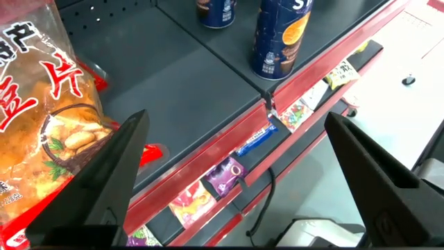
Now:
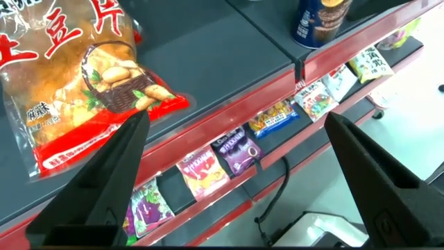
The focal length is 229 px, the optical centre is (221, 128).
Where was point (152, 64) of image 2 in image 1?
[120, 112]
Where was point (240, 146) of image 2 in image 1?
[223, 167]
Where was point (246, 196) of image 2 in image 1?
[236, 211]
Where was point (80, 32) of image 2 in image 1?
[36, 101]
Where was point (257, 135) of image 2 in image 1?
[239, 152]
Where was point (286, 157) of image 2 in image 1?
[270, 168]
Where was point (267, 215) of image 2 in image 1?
[258, 227]
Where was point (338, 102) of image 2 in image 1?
[313, 110]
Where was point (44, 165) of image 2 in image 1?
[8, 244]
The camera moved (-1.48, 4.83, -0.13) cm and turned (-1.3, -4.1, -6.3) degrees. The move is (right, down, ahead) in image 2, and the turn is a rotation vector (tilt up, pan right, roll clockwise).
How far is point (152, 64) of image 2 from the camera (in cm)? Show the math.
In image 1: (120, 112)
Lens distortion: small
Without the rotation = (120, 112) rotated by (1.3, 4.1, 6.3) degrees = (141, 97)
Shift in y = 97 - 64 = 33 px
Pixels from centre = 97 - 128 = -31 px
Depth = (focal length * move down - pixels from centre * move ahead) / shift = (229 * 4.83 - (-31) * (-0.13)) / 33 = (1106.07 - 4.03) / 33 = 1102.04 / 33 = 33.4 cm
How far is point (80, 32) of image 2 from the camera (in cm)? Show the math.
In image 1: (36, 101)
Lens distortion: small
Without the rotation = (36, 101) rotated by (1.3, 4.1, 6.3) degrees = (65, 79)
Shift in y = 79 - 32 = 47 px
Pixels from centre = 79 - 128 = -49 px
Depth = (focal length * move down - pixels from centre * move ahead) / shift = (229 * 4.83 - (-49) * (-0.13)) / 47 = (1106.07 - 6.37) / 47 = 1099.7 / 47 = 23.4 cm
